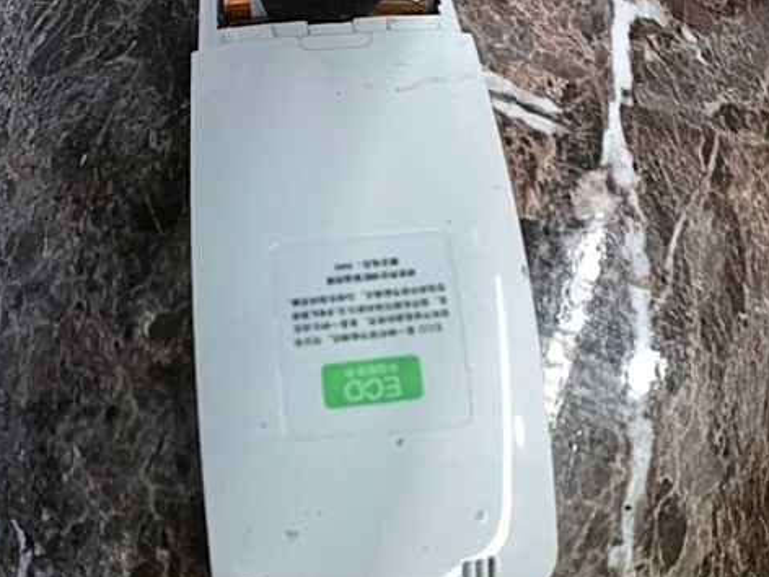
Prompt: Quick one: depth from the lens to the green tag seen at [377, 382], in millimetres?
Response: The green tag seen at [377, 382] is at a depth of 84mm.

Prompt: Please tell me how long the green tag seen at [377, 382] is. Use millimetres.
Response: The true length of the green tag seen at [377, 382], not its pixel size, is 15mm.

